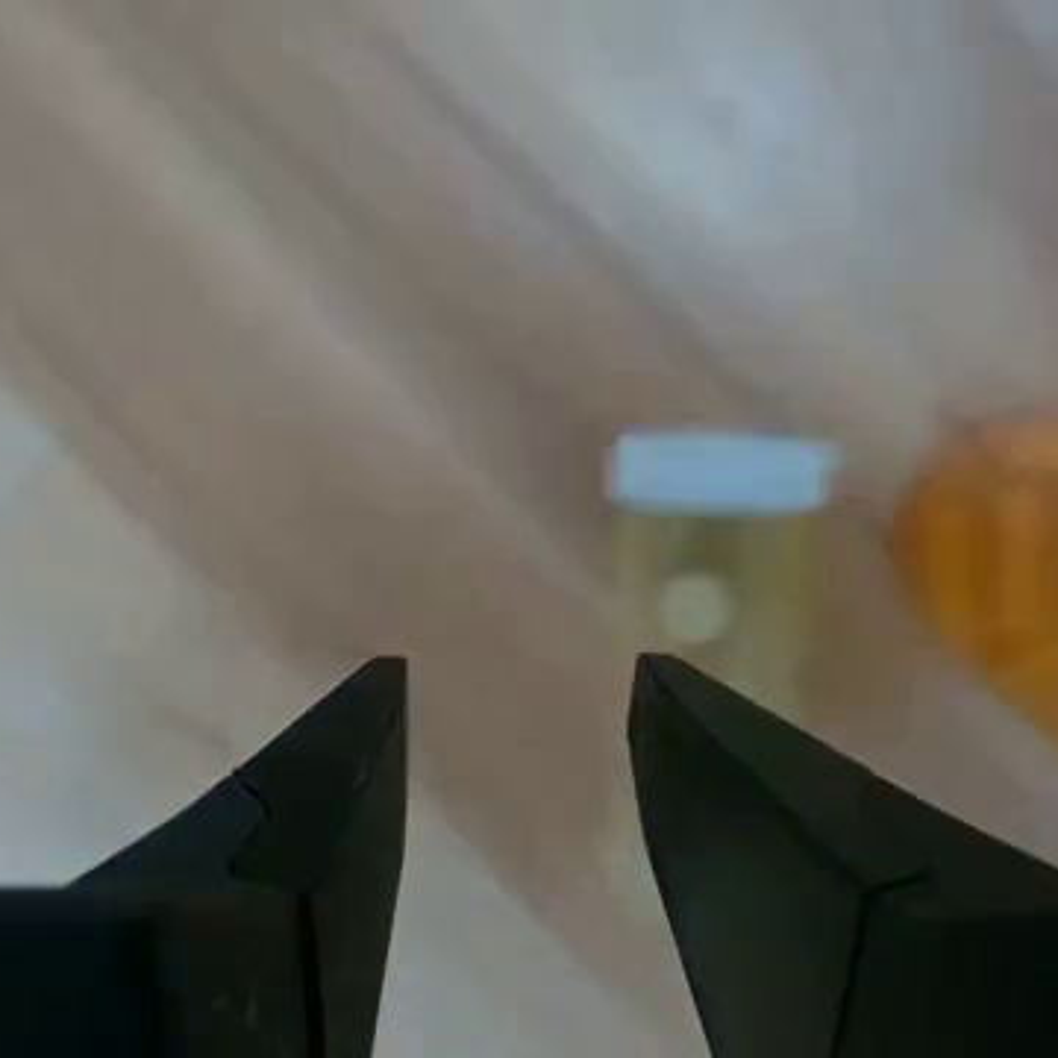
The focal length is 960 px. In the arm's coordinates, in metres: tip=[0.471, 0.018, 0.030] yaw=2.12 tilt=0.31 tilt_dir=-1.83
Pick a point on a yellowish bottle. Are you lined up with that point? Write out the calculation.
Yellowish bottle: pixel (718, 545)
Going straight down, the gripper lands at: (548, 633)
Offset right in the picture ≈ 0.024 m
Offset up in the picture ≈ 0.014 m
Picture right, in the arm's axes = (cos(yaw), sin(yaw)) = (cos(2.12), sin(2.12)) = (-0.522, 0.853)
Picture up, in the arm's axes = (-sin(yaw), cos(yaw)) = (-0.853, -0.522)
Move = offset right * picture right + offset up * picture up = 0.024 * (-0.522, 0.853) + 0.014 * (-0.853, -0.522) = (-0.024, 0.013) m
Goal = tip + move = (0.471, 0.018) + (-0.024, 0.013) = (0.447, 0.031) m
Length of the move = sqrt((-0.024)^2 + 0.013^2) = 0.027 m
Lined up (within 0.02 m)? 0.027 >= 0.02, so no
